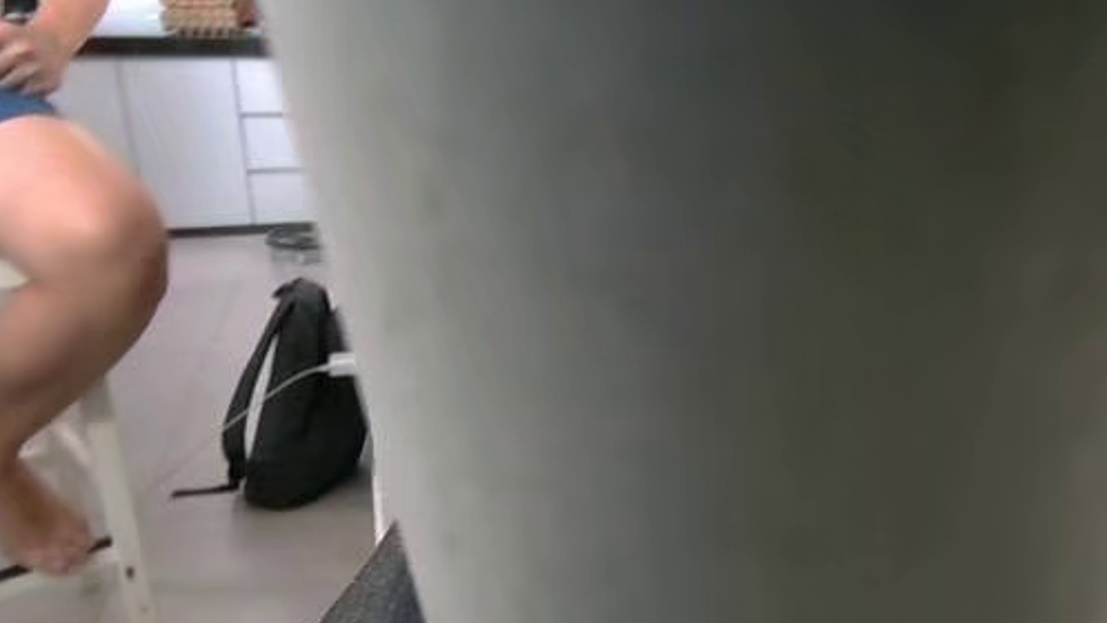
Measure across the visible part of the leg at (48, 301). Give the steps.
True size ~ 50.8 cm
Edge pixels: (43, 118), (56, 572)
Size in the image = sqrt((56 - 43)**2 + (572 - 118)**2) = 454 px
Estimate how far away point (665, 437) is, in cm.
5.2
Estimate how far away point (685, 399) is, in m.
0.051
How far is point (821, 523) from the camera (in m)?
0.053
